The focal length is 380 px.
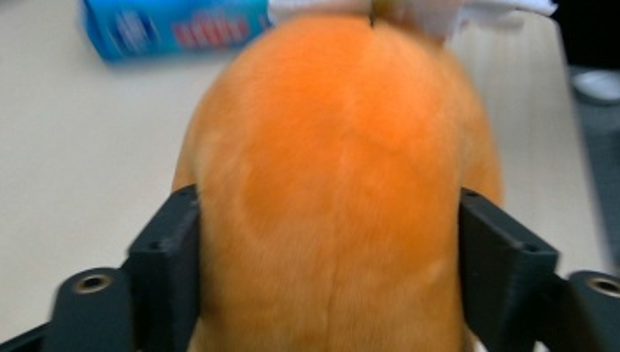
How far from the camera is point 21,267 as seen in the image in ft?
0.59

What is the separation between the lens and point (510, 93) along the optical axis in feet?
0.96

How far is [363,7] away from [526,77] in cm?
25.4

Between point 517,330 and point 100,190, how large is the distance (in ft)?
0.72

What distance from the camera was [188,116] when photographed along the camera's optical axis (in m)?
0.27

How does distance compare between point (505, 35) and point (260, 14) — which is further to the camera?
point (505, 35)

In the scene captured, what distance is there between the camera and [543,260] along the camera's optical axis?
0.07m

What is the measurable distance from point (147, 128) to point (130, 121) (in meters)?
0.02

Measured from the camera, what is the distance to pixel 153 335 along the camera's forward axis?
68mm

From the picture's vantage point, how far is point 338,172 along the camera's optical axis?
0.07m

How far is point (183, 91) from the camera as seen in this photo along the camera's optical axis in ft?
0.94

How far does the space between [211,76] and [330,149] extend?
25.5 cm

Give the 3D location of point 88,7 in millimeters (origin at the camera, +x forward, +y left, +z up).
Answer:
(277, 168, 127)

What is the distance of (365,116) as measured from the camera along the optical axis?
0.08 m

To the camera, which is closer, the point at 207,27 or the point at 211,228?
the point at 211,228

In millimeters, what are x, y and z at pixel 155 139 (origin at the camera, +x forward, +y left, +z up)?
(249, 105, 25)

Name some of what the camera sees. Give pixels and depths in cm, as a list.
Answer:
- toy (338, 216): 7.1 cm

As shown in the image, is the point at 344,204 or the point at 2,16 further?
the point at 2,16
